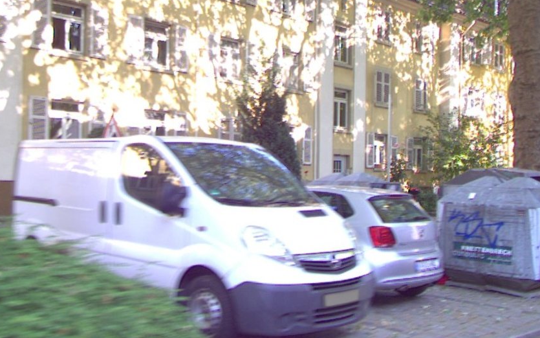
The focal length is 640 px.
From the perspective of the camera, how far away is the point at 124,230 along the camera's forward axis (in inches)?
258

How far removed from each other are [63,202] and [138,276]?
1.60 meters

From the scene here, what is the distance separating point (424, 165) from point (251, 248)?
98.8 feet

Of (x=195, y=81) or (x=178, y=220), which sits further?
(x=195, y=81)

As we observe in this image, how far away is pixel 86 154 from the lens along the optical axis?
23.2ft

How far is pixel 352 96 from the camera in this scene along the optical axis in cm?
2941

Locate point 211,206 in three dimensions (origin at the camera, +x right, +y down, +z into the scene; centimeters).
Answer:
(-54, 32, 581)

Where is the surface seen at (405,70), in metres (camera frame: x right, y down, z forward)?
(6.50, -4.64, 32.86)

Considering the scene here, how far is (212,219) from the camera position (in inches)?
227

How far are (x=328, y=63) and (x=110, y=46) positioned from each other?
1104 centimetres

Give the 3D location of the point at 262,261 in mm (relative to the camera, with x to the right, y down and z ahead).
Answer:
(-71, 764, 5531)

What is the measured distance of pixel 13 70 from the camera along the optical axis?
17.3m

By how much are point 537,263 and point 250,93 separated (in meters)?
13.6

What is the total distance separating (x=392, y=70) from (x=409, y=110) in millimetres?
2272

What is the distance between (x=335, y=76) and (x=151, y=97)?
10.1 m

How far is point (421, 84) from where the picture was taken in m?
33.9

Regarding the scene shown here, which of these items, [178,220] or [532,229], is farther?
[532,229]

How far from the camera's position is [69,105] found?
20.2m

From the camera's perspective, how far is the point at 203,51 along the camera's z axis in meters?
22.9

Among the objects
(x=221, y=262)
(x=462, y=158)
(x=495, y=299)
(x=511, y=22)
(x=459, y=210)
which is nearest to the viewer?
(x=221, y=262)

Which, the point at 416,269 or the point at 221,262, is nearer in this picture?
the point at 221,262

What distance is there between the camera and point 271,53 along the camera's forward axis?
2112 cm

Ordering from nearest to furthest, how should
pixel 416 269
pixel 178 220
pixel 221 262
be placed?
pixel 221 262
pixel 178 220
pixel 416 269
